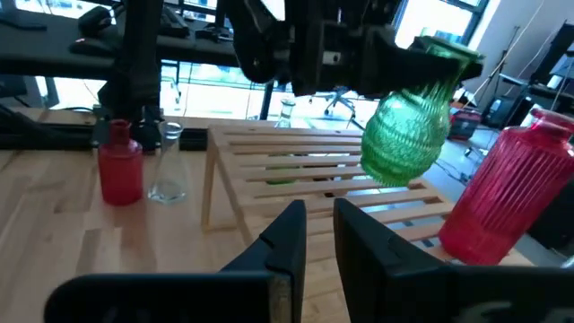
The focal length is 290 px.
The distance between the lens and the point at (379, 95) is 26 cm.
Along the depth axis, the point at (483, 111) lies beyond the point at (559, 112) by 141 cm.
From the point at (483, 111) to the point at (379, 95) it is 492 cm.
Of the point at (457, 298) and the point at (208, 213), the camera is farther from the point at (208, 213).
